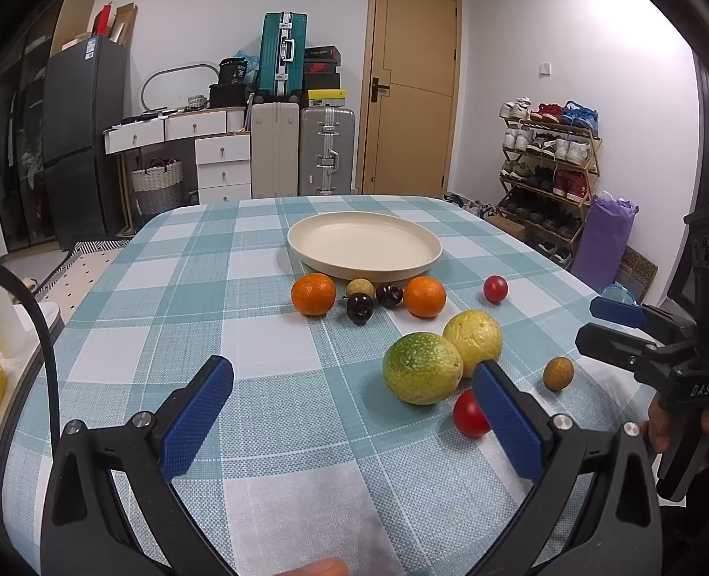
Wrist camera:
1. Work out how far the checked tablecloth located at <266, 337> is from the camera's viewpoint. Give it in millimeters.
Approximately 259 mm.
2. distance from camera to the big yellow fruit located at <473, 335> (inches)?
8.2 in.
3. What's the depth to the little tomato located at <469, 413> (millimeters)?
169 mm, roughly.
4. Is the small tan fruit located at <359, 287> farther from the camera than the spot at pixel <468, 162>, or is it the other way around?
My answer is the spot at pixel <468, 162>.
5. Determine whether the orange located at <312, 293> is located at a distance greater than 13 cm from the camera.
yes
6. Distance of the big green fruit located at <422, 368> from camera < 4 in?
no
